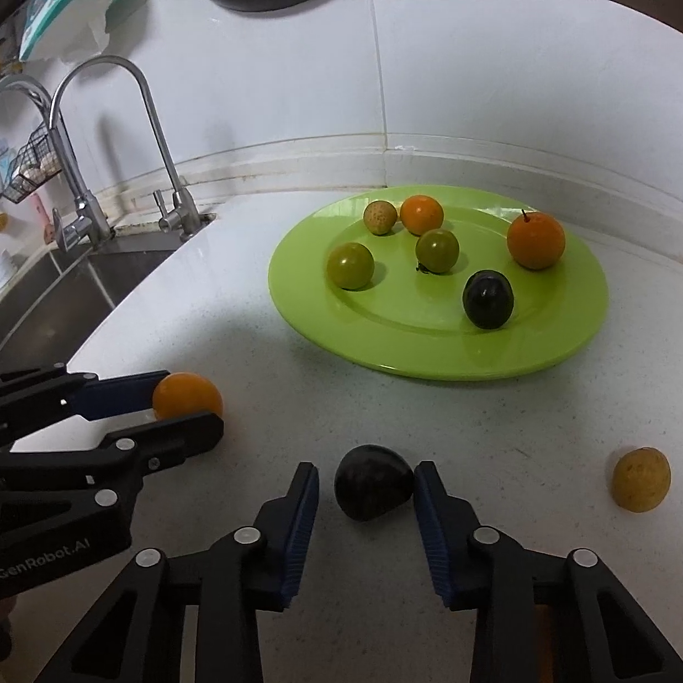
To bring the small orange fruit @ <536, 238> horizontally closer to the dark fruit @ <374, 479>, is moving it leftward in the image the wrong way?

No.

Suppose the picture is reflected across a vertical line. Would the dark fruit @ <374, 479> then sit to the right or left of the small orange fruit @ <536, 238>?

Right.

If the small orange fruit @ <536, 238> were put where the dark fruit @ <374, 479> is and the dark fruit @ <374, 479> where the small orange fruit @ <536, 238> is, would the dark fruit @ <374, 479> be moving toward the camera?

No.

